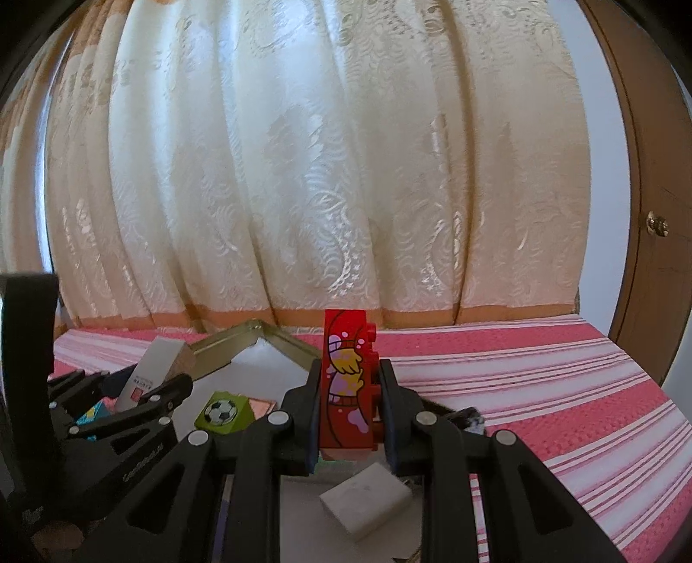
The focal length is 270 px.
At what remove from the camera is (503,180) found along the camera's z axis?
10.56 inches

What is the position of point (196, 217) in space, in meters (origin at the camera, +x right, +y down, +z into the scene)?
(-0.210, -0.111, 0.311)

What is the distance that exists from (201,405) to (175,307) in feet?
0.70

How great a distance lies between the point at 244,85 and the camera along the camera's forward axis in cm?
24.8

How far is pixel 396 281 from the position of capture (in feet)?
1.17

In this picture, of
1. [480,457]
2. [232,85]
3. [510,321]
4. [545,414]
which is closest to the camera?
[480,457]

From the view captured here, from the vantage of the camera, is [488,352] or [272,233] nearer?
[488,352]

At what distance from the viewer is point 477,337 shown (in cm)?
33.8

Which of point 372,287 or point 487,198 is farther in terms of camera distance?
point 372,287

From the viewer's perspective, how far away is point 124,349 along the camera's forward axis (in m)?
0.34

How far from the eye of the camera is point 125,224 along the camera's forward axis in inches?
11.43

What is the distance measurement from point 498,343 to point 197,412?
375 mm

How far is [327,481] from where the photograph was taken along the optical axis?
6.05 inches

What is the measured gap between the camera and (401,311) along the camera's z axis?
1.215ft

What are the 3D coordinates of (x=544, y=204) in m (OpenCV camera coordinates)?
(0.272, -0.130, 0.280)

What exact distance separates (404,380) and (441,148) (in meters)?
0.27

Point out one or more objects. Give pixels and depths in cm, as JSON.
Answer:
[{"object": "white charger", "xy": [366, 500], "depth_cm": 12.6}, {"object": "white box", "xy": [149, 368], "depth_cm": 15.3}, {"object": "tray", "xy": [242, 342], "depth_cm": 31.4}, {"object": "red toy brick", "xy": [348, 386], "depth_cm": 9.7}]

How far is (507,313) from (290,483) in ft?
1.23
